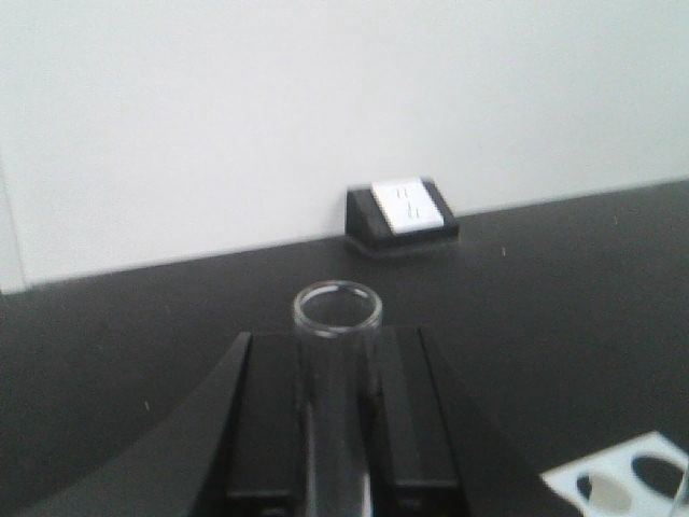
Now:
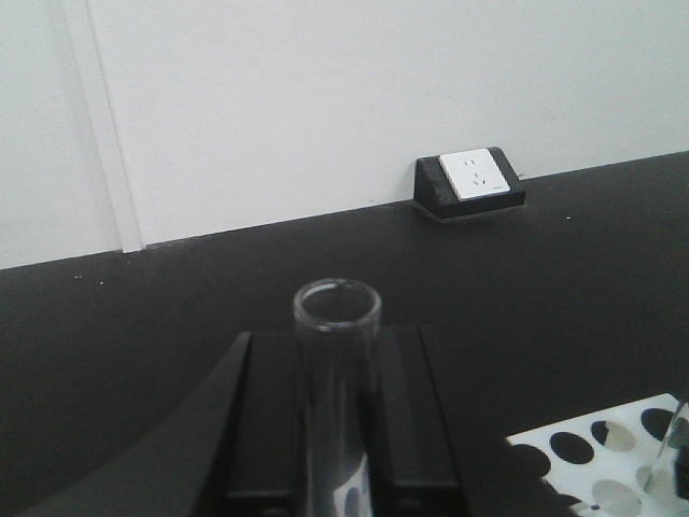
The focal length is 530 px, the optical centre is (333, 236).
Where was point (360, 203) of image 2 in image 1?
[286, 236]
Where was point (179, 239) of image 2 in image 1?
[70, 277]
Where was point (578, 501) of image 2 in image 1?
out of view
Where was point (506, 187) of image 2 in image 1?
[440, 222]
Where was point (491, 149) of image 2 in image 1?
[424, 180]
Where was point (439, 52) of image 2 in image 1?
[369, 78]
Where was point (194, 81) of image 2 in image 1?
[93, 91]
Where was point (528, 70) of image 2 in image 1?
[457, 103]
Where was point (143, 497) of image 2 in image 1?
on the gripper
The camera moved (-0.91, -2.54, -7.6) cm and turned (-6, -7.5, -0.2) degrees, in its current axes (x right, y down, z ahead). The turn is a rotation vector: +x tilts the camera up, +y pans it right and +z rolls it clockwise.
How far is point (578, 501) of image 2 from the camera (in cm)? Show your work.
Same point in image 1: out of view, so can't triangulate
Depth by eye ~ 27.6 cm
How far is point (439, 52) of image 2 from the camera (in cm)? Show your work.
Same point in image 1: (369, 78)
Lens distortion: small
With the camera's turn undone = (369, 78) rotated by (6, 7.5, 0.2) degrees = (443, 12)
Disparity in y = 12 - 52 = -40 px
Pixels from centre = 12 - 236 = -224 px
Depth = (focal length * move down - pixels from centre * move ahead) / disparity = (530 * (-2.54) - (-224) * (-7.6)) / (-40) = (-1346.2 - 1702.4) / (-40) = -3048.6 / (-40) = 76.2 cm
